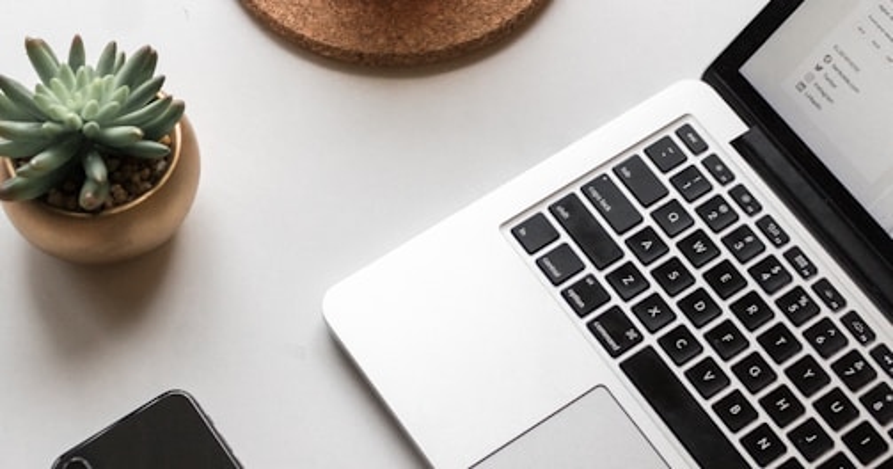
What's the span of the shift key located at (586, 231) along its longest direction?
about 1.5 inches

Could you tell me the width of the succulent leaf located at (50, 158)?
about 0.4 inches

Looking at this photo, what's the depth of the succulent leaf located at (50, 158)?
about 32.0 inches

